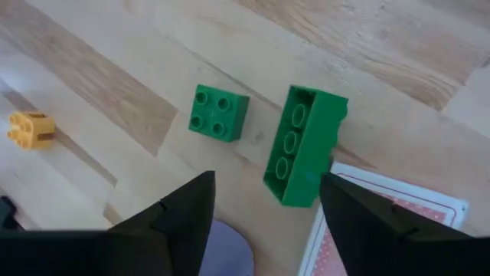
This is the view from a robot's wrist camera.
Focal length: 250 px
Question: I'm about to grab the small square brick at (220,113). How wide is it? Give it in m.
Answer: 0.04m.

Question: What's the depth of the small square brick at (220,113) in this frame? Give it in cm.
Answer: 16cm.

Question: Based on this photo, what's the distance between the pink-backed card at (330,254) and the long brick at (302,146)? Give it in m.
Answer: 0.07m.

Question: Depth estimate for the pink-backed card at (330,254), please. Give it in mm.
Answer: 148mm.

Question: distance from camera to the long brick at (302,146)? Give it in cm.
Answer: 13cm.

